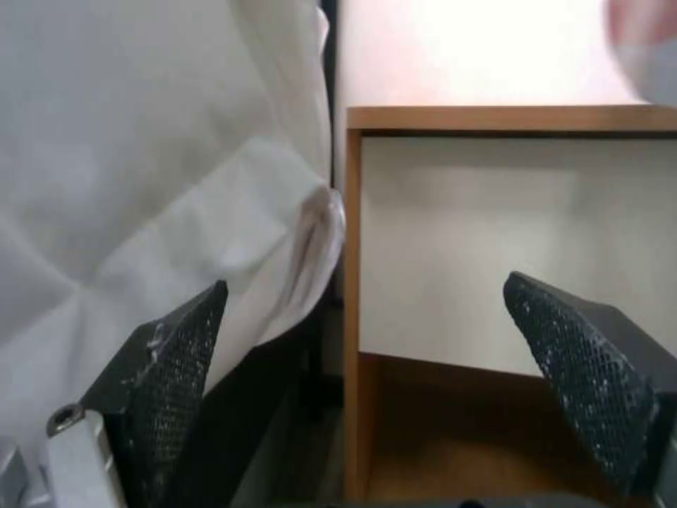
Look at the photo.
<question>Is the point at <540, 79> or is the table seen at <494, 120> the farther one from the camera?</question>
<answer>The point at <540, 79>, I'd say.</answer>
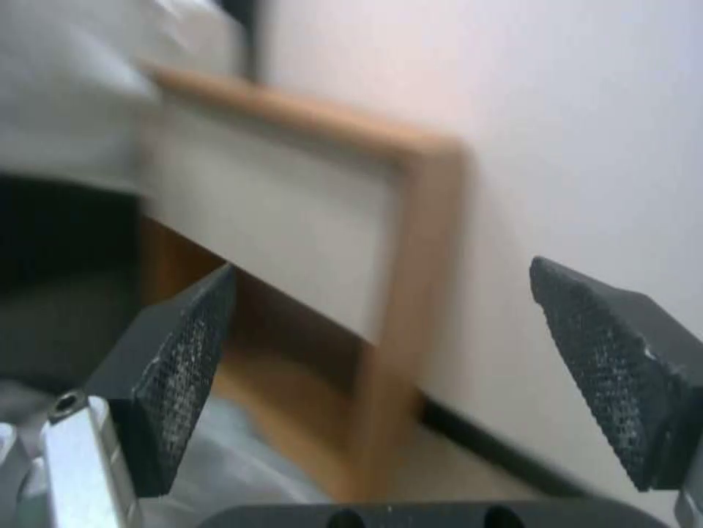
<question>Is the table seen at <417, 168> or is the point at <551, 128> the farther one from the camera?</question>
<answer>The point at <551, 128>, I'd say.</answer>
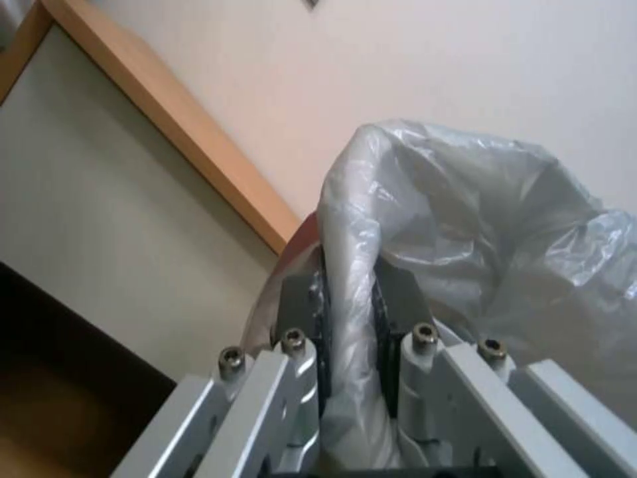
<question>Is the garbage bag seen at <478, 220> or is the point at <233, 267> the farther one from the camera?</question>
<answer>The point at <233, 267>, I'd say.</answer>
